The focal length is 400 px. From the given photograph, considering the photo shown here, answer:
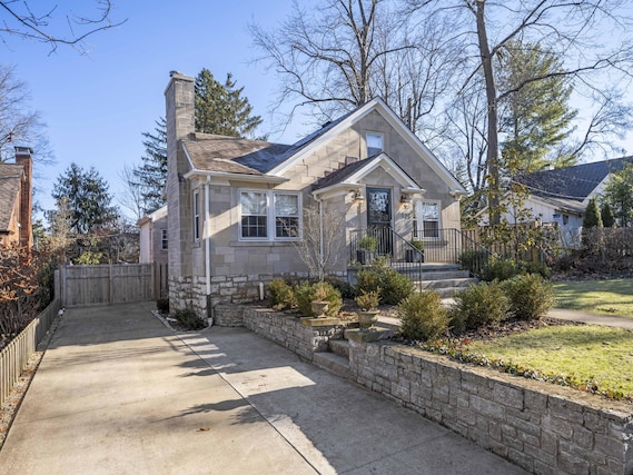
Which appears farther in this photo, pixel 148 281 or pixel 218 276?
pixel 148 281

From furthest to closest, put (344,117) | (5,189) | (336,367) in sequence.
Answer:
(5,189) > (344,117) > (336,367)

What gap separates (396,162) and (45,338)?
35.6ft

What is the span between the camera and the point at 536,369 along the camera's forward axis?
412 centimetres

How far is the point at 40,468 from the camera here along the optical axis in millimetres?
3706

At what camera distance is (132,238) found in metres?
30.0

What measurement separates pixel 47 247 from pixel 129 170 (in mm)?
17979

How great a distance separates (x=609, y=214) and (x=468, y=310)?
16.9m

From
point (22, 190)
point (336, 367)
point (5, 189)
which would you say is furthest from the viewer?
point (22, 190)

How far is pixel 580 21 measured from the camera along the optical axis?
15.8 metres

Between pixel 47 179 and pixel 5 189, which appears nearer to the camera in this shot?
pixel 5 189

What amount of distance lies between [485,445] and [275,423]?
7.19ft

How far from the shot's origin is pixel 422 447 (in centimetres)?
382

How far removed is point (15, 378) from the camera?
6.13m

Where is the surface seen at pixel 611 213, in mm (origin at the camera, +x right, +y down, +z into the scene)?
(14302, -1188, 18836)

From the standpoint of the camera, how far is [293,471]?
11.5ft

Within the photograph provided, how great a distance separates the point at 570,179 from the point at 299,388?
2896 cm

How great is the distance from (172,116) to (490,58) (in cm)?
1326

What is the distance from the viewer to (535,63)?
2098 centimetres

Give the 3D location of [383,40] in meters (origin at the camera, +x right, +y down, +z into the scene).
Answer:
(3.95, -11.61, 23.35)

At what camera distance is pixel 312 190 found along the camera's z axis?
1218 centimetres

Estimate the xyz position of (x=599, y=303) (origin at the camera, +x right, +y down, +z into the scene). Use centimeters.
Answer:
(584, 136, 804)

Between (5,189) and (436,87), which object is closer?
(5,189)
